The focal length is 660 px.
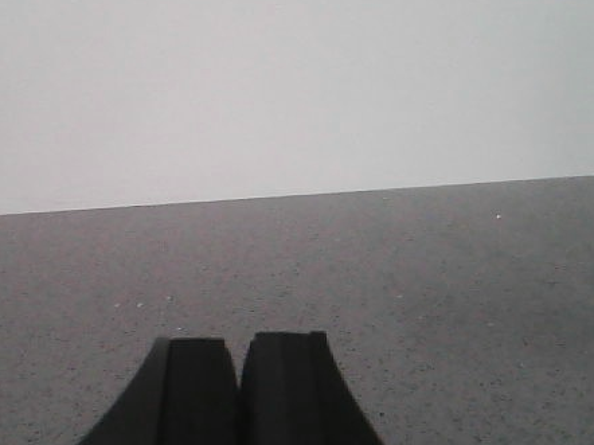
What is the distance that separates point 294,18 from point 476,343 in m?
0.404

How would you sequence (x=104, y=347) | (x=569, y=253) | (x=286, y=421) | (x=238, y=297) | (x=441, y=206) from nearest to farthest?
(x=286, y=421) < (x=104, y=347) < (x=238, y=297) < (x=569, y=253) < (x=441, y=206)

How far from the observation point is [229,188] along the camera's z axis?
73.3 cm

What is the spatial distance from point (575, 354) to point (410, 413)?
0.117 meters

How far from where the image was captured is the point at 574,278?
50.1cm

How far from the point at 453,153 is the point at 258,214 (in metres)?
0.229

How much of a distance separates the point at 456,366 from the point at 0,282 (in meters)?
0.364

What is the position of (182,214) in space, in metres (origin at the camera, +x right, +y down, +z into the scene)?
(-0.119, -0.008, 0.683)

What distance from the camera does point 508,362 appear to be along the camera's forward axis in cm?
39.7

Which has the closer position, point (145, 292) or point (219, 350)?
point (219, 350)

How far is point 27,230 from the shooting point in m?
0.653

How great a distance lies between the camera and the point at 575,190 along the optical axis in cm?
70.7

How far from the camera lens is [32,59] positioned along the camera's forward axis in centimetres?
67.4

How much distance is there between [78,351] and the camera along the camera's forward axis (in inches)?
16.55

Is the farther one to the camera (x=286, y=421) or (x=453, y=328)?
(x=453, y=328)

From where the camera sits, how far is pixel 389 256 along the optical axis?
1.824 ft

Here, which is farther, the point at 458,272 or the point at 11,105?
the point at 11,105

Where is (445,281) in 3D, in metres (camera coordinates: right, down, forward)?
(0.109, 0.044, 0.504)

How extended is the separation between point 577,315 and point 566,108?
355 mm

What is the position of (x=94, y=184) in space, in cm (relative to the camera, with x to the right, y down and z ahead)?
(-22.4, -4.1, 72.0)

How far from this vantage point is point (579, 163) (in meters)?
0.755

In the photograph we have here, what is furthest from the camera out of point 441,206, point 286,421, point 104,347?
point 441,206

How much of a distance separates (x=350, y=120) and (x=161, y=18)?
22.5 centimetres
